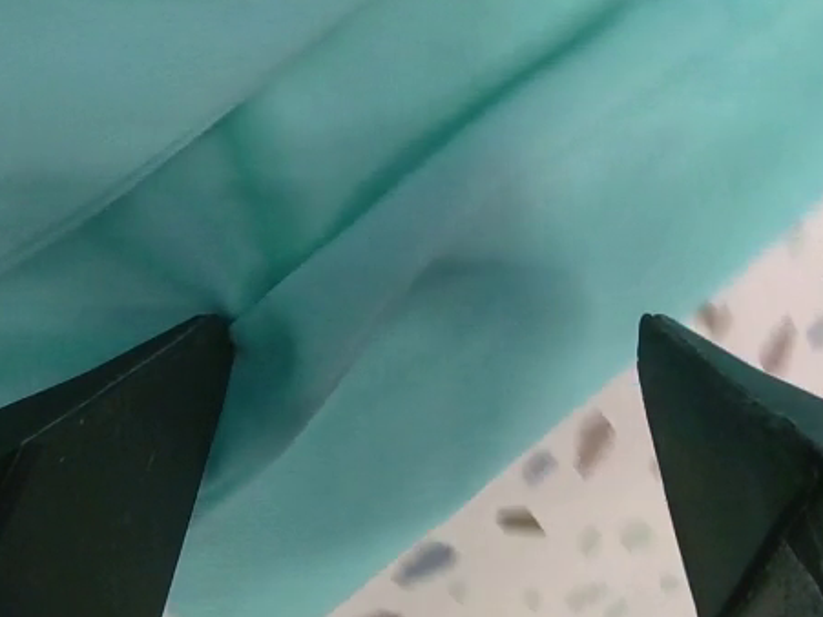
<question>Estimate the distance between the fingertips and the turquoise cloth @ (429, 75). Measure in cm.</question>
<answer>about 5.2 centimeters</answer>
